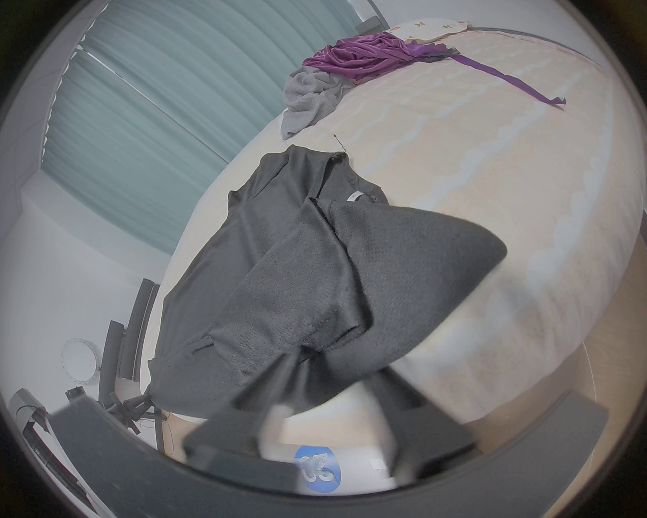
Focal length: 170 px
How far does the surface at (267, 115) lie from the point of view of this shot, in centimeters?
114.5 centimeters.
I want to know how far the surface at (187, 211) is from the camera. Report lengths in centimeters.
161.4 centimeters.
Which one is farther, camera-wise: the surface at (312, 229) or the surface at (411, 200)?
The surface at (312, 229).
